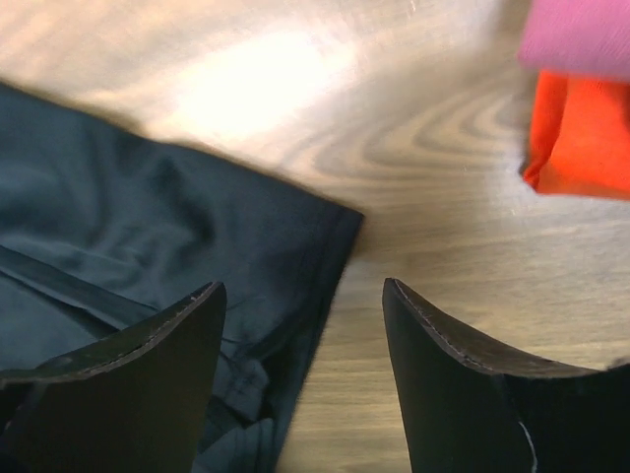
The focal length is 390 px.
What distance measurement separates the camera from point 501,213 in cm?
14.1

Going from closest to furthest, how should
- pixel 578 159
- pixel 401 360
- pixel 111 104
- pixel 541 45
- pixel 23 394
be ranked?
pixel 23 394 → pixel 541 45 → pixel 578 159 → pixel 401 360 → pixel 111 104

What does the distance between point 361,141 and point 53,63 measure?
0.142 metres

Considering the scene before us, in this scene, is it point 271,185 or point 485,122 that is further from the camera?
point 271,185

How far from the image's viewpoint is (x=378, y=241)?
0.159 m

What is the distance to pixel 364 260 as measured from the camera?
0.538 ft

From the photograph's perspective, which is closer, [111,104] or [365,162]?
[365,162]

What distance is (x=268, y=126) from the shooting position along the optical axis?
0.153 meters

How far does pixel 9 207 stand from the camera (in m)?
0.203

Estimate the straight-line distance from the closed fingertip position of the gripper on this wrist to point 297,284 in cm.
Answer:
2.7

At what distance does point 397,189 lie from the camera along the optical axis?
0.486ft

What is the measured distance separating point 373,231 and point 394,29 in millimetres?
73

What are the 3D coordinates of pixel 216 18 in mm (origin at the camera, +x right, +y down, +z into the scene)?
(-37, -82, 143)

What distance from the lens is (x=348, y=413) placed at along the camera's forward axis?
20.1cm

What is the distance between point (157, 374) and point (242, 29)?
12.1cm

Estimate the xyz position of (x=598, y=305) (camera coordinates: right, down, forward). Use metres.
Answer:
(0.105, 0.025, 0.143)

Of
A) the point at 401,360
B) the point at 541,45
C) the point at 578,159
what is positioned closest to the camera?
the point at 541,45

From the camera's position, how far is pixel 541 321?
0.152 metres

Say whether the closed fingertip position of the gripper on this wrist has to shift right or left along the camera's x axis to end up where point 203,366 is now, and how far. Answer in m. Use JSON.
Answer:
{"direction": "left", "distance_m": 0.030}

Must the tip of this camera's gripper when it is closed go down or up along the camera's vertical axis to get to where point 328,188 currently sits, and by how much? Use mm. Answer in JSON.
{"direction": "up", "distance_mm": 39}

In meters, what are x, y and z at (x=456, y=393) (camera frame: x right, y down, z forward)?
(0.026, 0.029, 0.072)

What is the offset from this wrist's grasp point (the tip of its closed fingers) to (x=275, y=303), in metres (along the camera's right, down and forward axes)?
(-0.014, 0.011, 0.035)

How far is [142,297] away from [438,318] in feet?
0.524

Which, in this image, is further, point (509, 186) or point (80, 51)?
point (80, 51)

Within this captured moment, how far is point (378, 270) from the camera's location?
164 mm

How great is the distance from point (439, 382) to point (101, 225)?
0.574 ft

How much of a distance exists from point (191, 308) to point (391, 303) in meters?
0.067
